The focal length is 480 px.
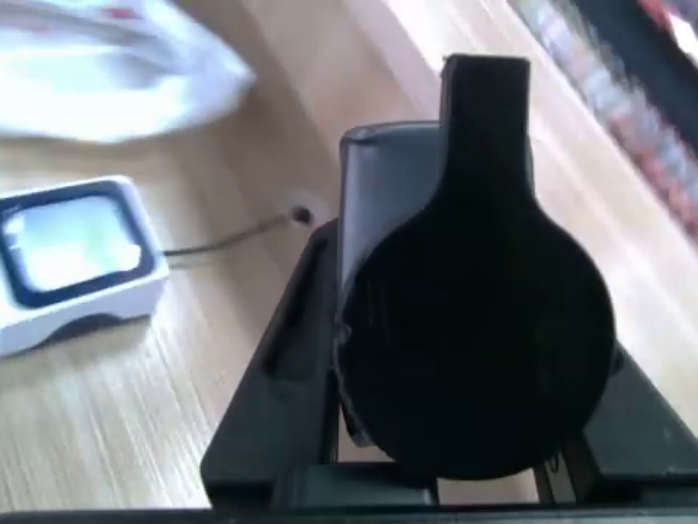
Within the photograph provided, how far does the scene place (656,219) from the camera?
36.6cm

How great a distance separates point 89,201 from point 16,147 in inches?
4.84

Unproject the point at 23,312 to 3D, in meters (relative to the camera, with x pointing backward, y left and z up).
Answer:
(-0.306, 0.203, -0.031)

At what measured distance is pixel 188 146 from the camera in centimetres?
50.7

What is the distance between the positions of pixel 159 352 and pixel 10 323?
0.10 metres

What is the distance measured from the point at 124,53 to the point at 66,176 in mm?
178

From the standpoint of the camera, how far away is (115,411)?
347 mm

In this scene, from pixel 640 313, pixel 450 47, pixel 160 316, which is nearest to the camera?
pixel 640 313

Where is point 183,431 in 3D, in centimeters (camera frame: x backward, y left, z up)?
(-36.2, 12.4, -12.7)

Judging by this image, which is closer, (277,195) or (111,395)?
(111,395)

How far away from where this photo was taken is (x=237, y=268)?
46.0cm

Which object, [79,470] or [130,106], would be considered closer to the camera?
[79,470]

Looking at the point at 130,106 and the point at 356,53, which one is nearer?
the point at 130,106

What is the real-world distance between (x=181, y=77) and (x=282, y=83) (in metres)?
0.20

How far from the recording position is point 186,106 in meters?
0.46

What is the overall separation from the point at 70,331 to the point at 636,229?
409 mm

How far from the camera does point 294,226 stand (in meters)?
0.52

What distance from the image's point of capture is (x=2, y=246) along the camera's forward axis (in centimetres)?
31.2

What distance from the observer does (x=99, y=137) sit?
17.01 inches

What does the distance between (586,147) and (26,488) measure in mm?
448

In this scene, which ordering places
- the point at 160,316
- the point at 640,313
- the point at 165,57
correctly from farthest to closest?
1. the point at 165,57
2. the point at 160,316
3. the point at 640,313

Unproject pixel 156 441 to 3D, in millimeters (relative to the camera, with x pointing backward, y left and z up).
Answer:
(-350, 139, -130)

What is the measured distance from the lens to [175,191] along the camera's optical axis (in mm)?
469
